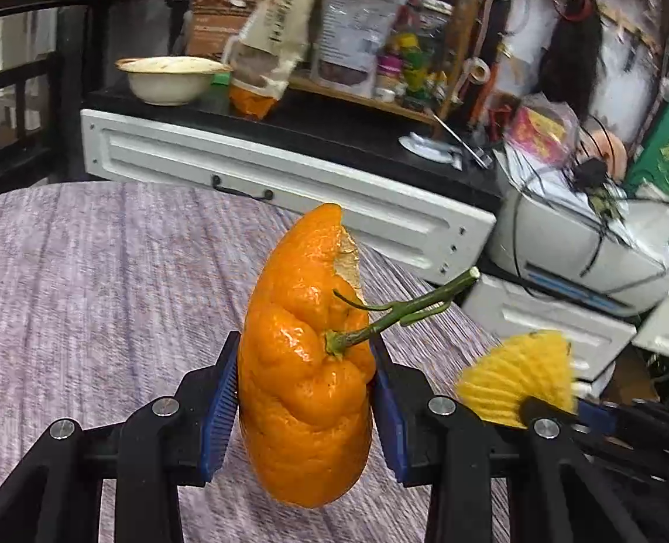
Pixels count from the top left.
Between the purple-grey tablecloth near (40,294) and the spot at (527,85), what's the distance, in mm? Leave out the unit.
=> 968
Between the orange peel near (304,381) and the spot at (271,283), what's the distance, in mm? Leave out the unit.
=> 32
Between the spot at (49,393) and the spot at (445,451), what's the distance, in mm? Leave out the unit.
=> 234
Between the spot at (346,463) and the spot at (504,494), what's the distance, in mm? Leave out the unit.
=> 132
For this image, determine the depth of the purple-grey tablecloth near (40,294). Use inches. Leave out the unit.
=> 8.8
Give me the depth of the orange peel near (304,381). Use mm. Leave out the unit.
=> 91
